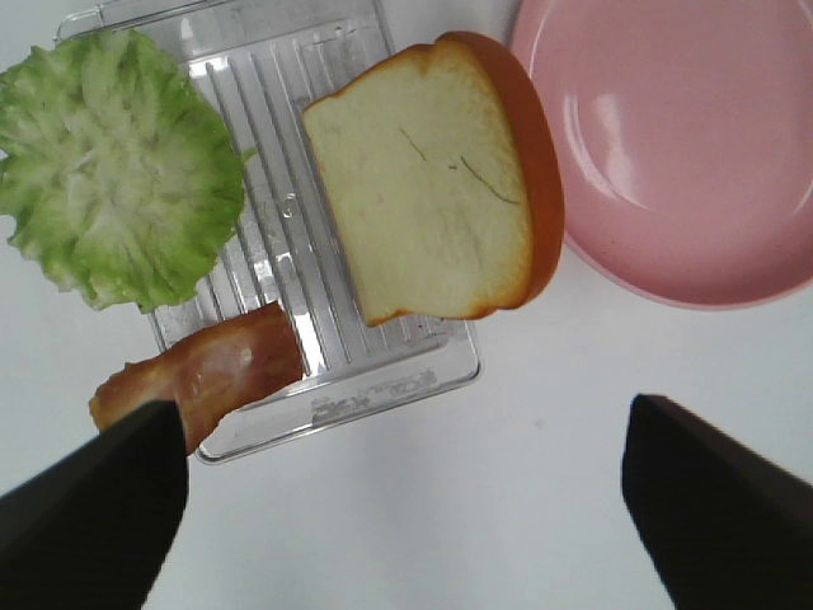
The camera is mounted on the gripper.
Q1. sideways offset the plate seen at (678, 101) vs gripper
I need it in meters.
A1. Right 0.145 meters.

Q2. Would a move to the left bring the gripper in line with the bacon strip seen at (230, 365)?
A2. Yes.

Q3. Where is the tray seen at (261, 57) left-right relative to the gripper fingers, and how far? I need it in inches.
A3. Left 2.6 inches.

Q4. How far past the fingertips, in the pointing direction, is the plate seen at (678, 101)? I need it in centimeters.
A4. Roughly 23.2 centimeters.

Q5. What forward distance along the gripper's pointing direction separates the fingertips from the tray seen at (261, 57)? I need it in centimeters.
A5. Roughly 22.8 centimeters.

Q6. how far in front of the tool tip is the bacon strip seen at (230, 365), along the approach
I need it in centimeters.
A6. Roughly 17.1 centimeters.

